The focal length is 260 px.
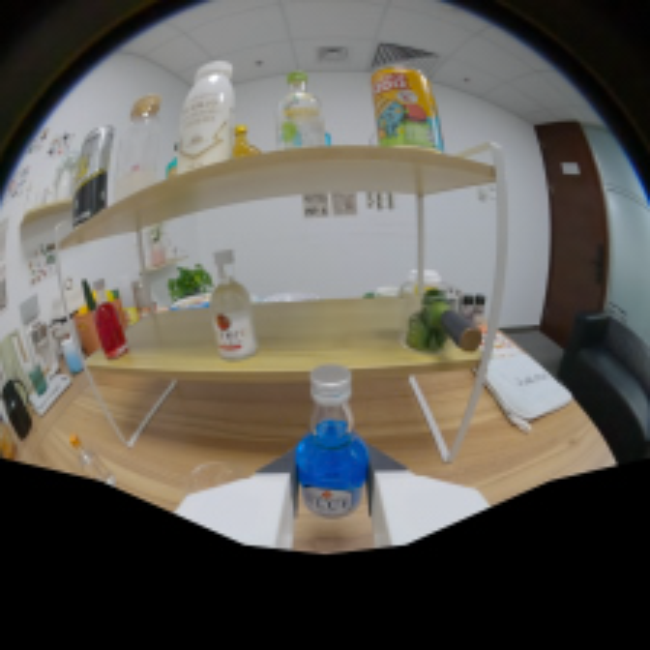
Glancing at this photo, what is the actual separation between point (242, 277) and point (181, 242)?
0.614 metres

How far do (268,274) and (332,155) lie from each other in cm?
198.5

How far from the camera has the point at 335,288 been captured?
6.851 ft

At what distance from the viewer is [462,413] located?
13.55 inches

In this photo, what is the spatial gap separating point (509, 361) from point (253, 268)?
1.954 m

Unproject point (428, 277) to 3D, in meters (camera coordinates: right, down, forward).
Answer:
(0.266, -0.129, 0.612)

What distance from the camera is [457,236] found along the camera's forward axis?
1877 millimetres

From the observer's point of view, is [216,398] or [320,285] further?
[320,285]

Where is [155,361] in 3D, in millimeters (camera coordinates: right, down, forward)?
(-182, 37, 226)

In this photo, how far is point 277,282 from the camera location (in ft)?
6.799

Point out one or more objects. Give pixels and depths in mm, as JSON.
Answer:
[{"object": "pale wooden shelf", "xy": [291, 178], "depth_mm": 202}, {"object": "blue bottle", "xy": [332, 468], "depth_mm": 99}]

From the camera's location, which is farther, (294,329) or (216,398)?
(216,398)

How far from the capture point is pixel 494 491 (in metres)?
0.201

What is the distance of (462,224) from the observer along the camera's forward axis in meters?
1.832

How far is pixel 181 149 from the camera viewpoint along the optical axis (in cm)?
14.8

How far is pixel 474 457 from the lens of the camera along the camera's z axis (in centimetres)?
26.2

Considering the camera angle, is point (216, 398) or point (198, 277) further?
point (198, 277)

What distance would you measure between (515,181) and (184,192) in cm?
278.8
